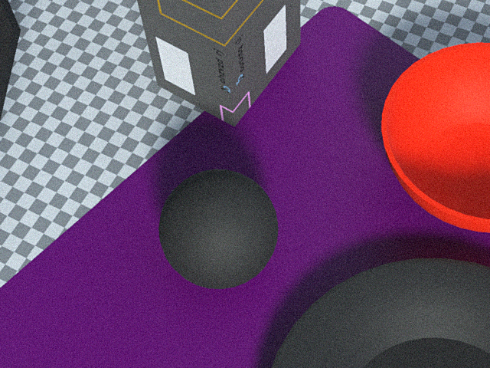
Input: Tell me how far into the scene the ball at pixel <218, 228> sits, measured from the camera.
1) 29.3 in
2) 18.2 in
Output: 2
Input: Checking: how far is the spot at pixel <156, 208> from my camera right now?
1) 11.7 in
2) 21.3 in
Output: 2
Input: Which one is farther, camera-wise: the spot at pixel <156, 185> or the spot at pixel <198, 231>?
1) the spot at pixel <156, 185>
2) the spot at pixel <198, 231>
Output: 1
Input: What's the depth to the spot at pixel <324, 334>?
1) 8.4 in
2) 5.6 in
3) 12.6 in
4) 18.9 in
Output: 4
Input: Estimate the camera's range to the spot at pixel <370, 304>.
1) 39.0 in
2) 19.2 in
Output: 2
